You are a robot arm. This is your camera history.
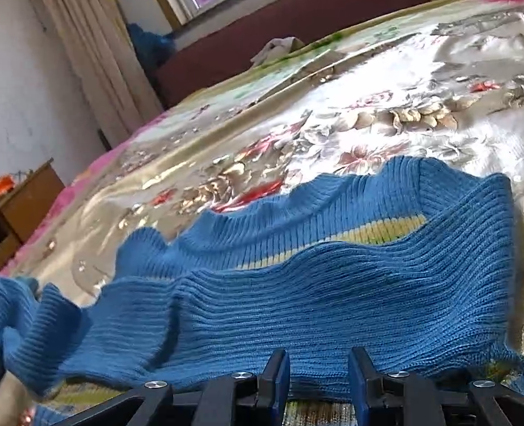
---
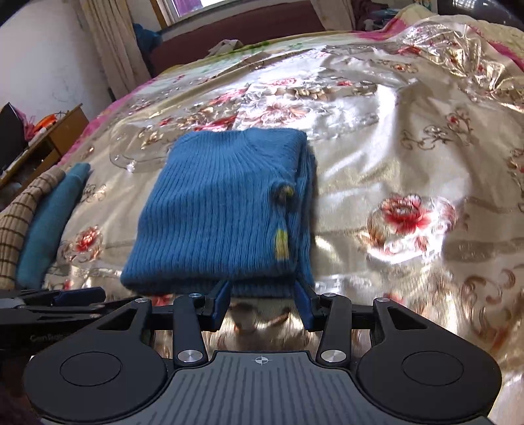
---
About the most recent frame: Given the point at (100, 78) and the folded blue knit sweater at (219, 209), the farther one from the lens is the point at (100, 78).
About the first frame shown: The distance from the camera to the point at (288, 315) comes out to 20 centimeters.
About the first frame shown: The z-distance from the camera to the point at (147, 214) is 48 centimeters.
